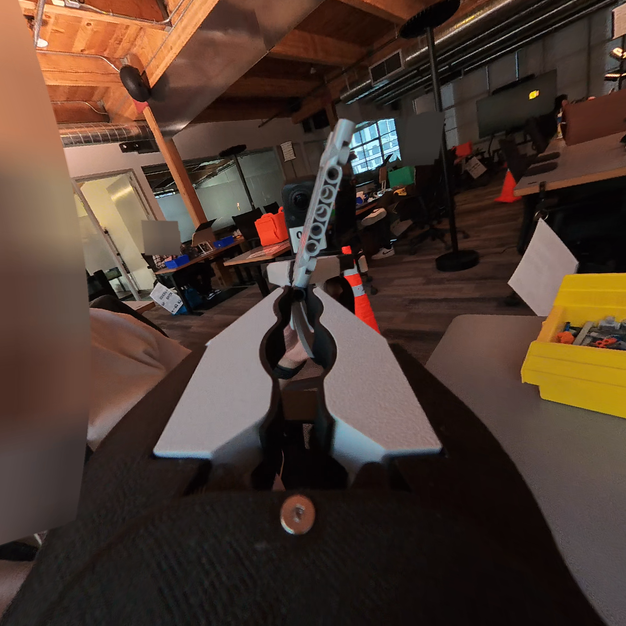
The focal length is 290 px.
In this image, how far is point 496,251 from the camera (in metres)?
2.92

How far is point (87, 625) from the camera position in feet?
0.13

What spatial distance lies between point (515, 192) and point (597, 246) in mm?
576

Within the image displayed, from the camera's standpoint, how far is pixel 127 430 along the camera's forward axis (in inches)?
2.65

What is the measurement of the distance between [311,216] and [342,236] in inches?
105.30

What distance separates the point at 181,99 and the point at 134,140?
135.2cm

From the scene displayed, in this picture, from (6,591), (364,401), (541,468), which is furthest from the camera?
(541,468)

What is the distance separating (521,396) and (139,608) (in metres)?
0.51

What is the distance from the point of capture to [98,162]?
188.47 inches

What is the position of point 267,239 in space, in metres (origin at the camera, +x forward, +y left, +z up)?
(3.036, 0.485, 0.778)

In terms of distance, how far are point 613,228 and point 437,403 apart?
2010mm

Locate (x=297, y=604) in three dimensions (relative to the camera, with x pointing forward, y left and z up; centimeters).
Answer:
(4.1, 0.2, -4.1)

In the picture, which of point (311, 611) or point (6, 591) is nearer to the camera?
point (311, 611)

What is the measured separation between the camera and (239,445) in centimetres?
6.6

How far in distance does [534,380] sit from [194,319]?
13.338 feet

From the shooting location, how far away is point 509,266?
252.2cm

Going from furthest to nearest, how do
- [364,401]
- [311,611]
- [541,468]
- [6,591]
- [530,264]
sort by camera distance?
[530,264] > [541,468] > [6,591] > [364,401] > [311,611]

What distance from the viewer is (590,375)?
35.5 cm

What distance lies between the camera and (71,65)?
350.1 centimetres

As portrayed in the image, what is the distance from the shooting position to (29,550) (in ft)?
0.73

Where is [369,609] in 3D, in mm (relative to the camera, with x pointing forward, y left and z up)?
(41, -8, -41)

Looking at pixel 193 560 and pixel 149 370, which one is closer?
pixel 193 560

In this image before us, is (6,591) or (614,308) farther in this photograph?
(614,308)
